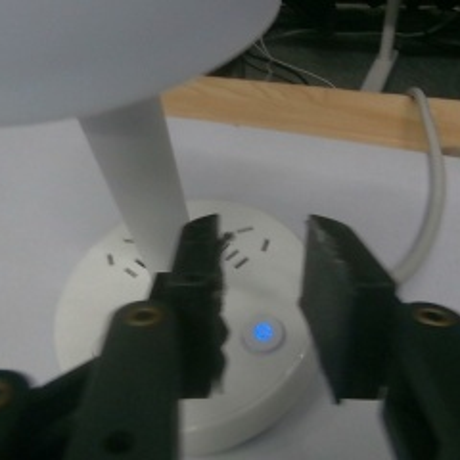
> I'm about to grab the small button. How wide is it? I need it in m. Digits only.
0.016
